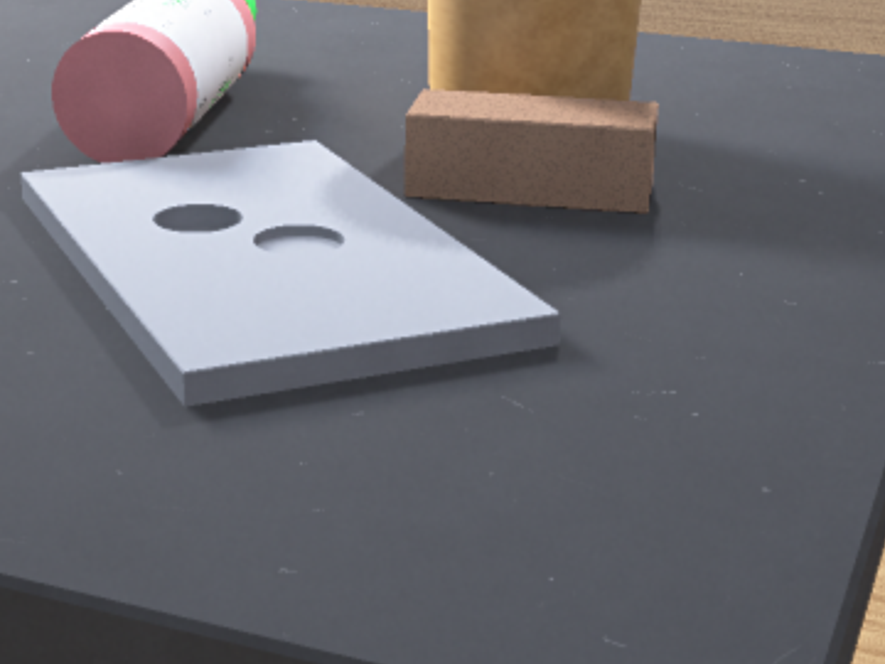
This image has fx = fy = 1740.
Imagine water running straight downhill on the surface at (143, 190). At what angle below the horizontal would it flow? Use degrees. 0
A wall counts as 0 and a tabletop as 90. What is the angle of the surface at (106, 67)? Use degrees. 0
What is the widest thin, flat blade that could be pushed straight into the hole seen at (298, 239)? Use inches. 1
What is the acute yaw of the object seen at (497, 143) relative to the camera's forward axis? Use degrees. 82
